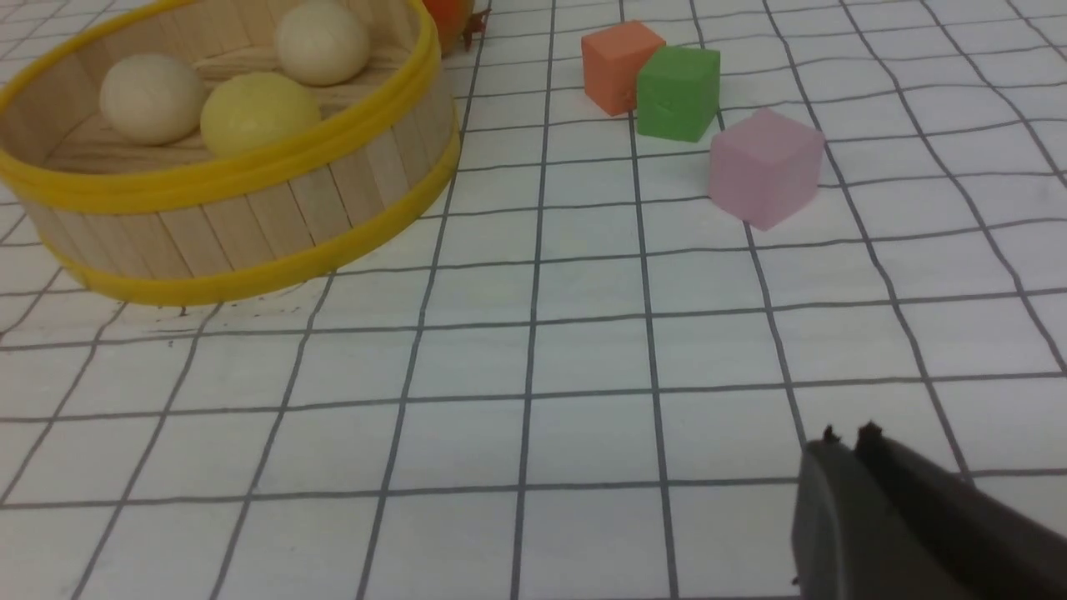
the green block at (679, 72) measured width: 4 centimeters
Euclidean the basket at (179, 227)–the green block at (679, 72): 24 centimeters
